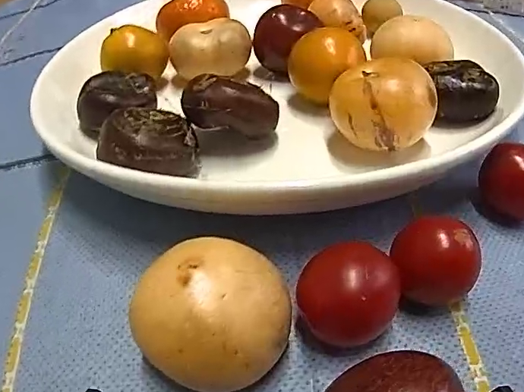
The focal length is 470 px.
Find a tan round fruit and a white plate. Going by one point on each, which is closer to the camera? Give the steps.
Tan round fruit: at (383, 103), depth ≈ 16.5 cm
White plate: at (320, 161), depth ≈ 19.3 cm
Comparison: 16.5 < 19.3
Closer: tan round fruit
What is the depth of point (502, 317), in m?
0.153
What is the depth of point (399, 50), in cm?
22.4
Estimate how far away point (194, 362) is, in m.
0.115
